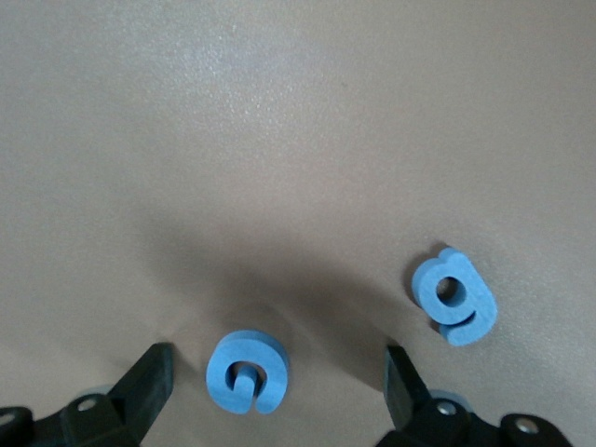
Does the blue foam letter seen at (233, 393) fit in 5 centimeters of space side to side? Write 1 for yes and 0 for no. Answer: 1
